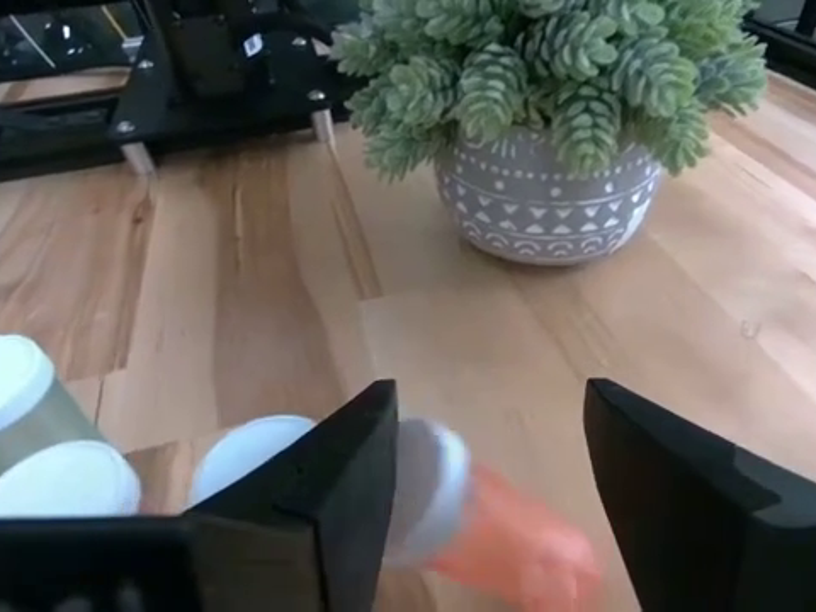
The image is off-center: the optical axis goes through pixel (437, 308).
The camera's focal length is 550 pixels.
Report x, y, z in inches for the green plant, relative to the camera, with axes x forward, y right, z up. (6.1, 1.8, 2.6)
